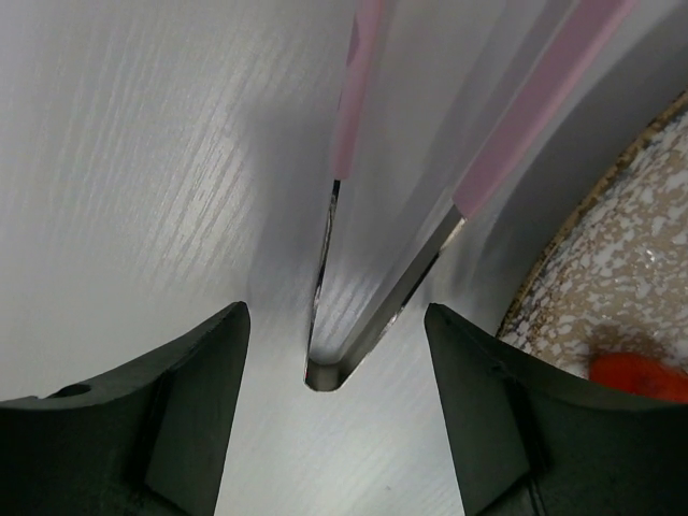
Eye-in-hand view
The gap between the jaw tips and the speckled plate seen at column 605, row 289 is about 3.6 in.
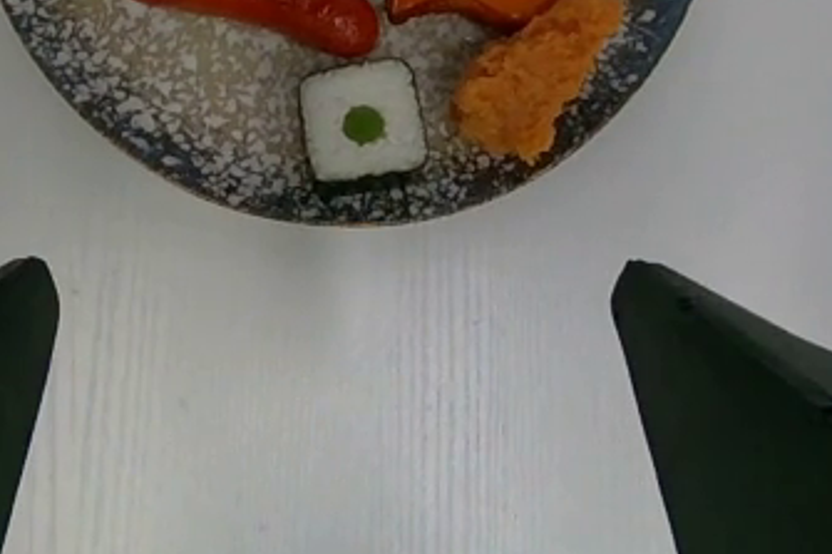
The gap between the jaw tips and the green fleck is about 7.3 in.
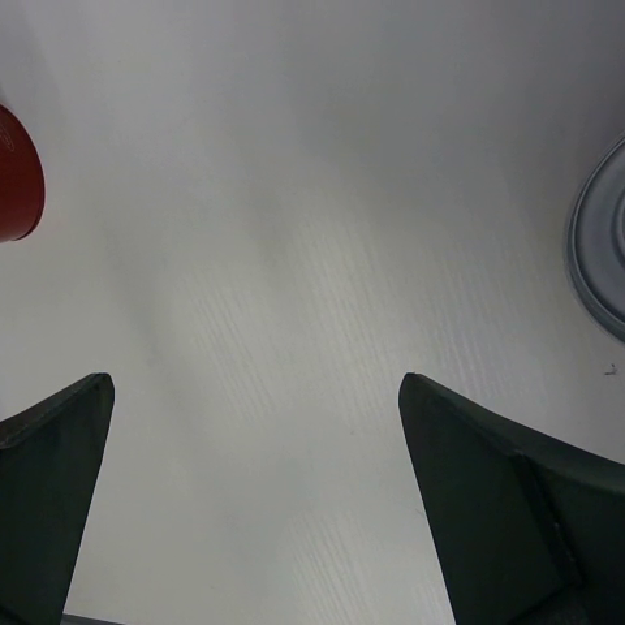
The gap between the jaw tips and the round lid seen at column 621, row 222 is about 5.6 in.
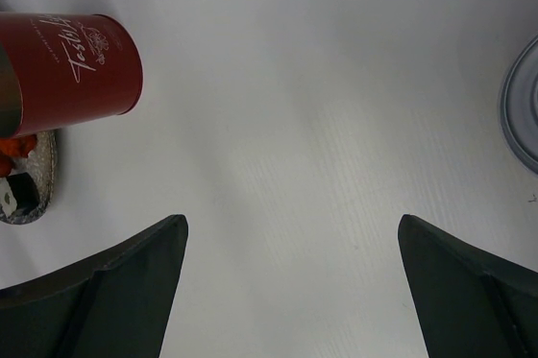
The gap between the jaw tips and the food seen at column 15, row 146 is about 14.6 in.
